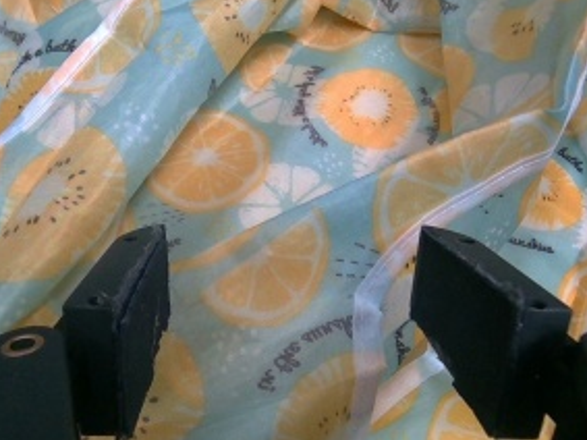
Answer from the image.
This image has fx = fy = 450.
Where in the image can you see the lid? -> I don't see any lid in this image.
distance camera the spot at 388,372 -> I'd say 157 mm.
